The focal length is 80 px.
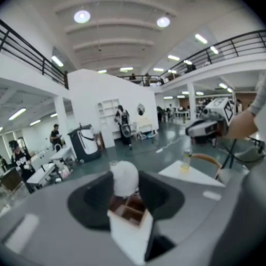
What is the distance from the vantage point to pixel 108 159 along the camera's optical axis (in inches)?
87.14

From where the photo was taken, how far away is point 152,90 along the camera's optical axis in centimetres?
512.6

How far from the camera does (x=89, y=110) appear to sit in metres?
2.899

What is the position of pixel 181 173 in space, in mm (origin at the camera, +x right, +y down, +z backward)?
(367, 303, -510)

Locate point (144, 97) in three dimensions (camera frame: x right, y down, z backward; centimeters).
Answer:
(55.9, -171.0, -358.7)

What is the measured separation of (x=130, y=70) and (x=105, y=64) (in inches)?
107.78

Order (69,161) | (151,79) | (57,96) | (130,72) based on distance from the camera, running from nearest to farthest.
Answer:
(57,96), (69,161), (151,79), (130,72)

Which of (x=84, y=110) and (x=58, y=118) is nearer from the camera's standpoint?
(x=58, y=118)

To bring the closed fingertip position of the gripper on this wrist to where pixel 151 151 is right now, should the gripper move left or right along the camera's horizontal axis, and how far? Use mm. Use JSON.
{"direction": "right", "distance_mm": 557}

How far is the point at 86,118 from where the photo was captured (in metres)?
2.919

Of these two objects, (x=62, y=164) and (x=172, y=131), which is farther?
(x=172, y=131)

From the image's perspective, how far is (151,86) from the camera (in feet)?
16.691

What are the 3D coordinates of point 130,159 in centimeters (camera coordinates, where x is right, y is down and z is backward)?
(-5.6, 73.4, -207.6)

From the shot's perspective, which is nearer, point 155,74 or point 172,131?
point 172,131

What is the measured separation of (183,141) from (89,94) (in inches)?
160.78

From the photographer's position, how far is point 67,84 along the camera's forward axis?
7.757 ft

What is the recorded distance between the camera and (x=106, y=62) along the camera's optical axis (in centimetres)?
489.3

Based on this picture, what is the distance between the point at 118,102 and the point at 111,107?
388mm

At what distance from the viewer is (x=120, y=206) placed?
0.300 meters

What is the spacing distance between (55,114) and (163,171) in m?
6.518

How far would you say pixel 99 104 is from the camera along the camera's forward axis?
2970 millimetres

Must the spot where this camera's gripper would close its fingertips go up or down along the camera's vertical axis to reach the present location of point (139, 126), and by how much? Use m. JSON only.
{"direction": "up", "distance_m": 0.363}

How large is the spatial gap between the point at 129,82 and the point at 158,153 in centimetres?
318.4

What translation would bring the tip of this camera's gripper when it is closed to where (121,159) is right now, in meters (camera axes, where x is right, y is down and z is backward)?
(-0.321, 0.700, -2.038)

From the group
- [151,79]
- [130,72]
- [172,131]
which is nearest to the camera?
[172,131]

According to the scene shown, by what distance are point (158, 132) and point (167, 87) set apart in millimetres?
3358

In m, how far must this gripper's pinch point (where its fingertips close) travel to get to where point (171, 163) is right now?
1.930
